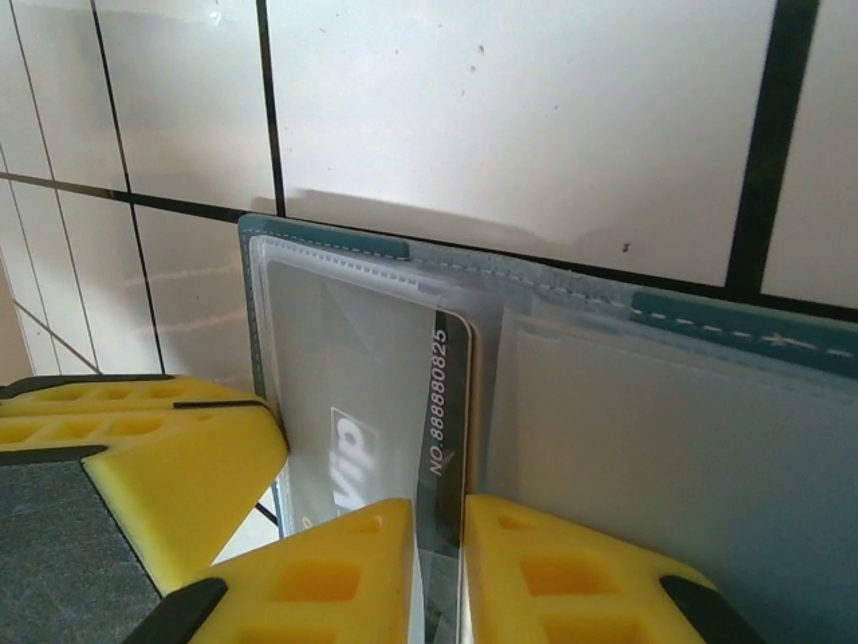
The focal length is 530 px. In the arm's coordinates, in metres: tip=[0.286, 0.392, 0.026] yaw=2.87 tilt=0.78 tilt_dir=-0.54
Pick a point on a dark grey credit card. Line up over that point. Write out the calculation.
Dark grey credit card: at (439, 506)
Going straight down, the gripper lands at: (440, 522)
Gap right in the image ~ -0.001 m
Gap up in the image ~ 0.003 m
Image right, in the arm's axes = (cos(yaw), sin(yaw)) = (cos(2.87), sin(2.87)) = (-0.963, 0.268)
Image up, in the arm's axes = (-sin(yaw), cos(yaw)) = (-0.268, -0.963)
Move = gap right * image right + gap up * image up = -0.001 * (-0.963, 0.268) + 0.003 * (-0.268, -0.963) = (0.000, -0.003) m
New position = tip + move = (0.286, 0.392) + (0.000, -0.003) = (0.286, 0.389) m
Length of the move = sqrt(0.000**2 + (-0.003)**2) = 0.003 m
Already lined up (within 0.02 m)? 0.003 < 0.02, so yes
